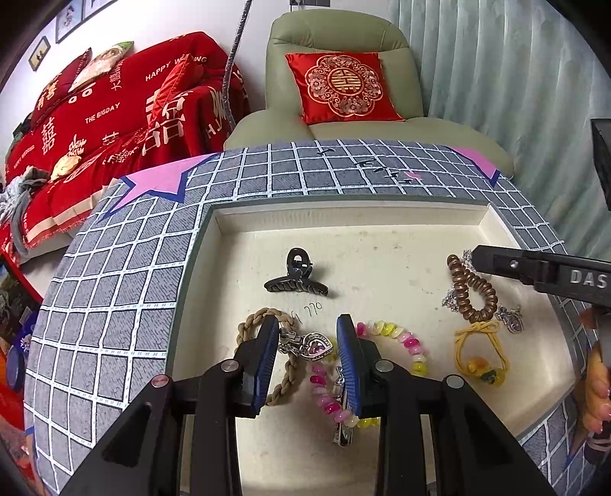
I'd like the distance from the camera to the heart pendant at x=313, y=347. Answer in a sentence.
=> From the viewpoint of this photo, the heart pendant at x=313, y=347 is 132 mm away.
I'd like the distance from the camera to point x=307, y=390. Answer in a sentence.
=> From the viewpoint of this photo, point x=307, y=390 is 123 mm away.
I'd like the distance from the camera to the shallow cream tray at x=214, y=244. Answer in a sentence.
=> From the viewpoint of this photo, the shallow cream tray at x=214, y=244 is 184 mm away.
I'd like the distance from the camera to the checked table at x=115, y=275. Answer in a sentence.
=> From the viewpoint of this photo, the checked table at x=115, y=275 is 182 mm away.
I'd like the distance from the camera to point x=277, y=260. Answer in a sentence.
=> From the viewpoint of this photo, point x=277, y=260 is 188 mm away.
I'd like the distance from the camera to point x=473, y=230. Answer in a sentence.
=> From the viewpoint of this photo, point x=473, y=230 is 216 mm away.
